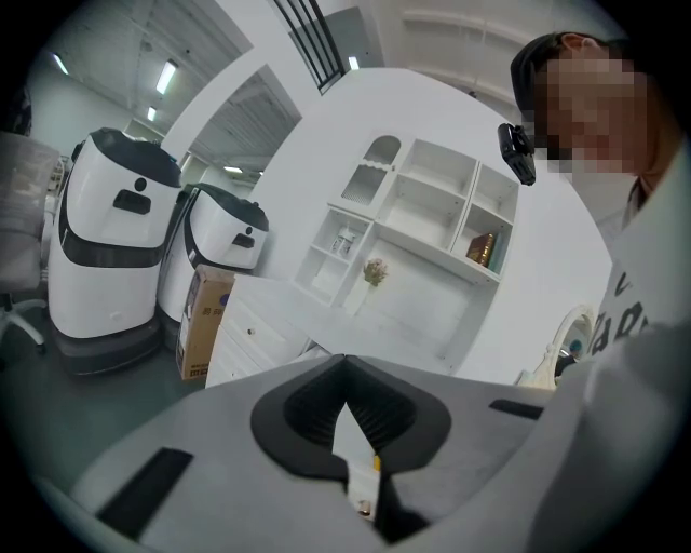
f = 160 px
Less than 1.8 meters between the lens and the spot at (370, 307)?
yep
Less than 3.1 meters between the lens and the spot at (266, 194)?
yep
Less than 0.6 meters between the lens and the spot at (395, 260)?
nope
